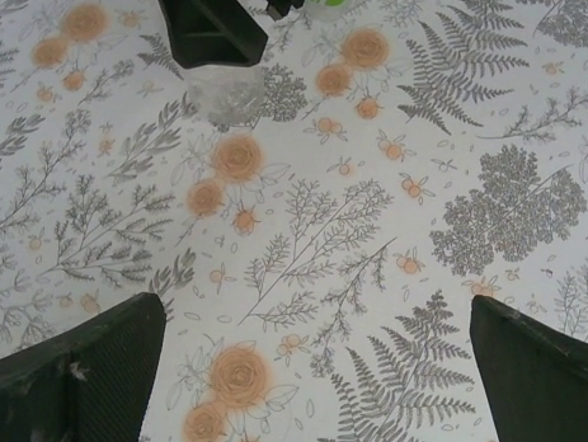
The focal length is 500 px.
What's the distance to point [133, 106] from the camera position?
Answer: Estimated at 43.1 centimetres.
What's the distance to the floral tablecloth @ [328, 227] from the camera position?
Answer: Estimated at 39.2 centimetres.
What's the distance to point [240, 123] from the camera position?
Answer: Estimated at 42.1 centimetres.
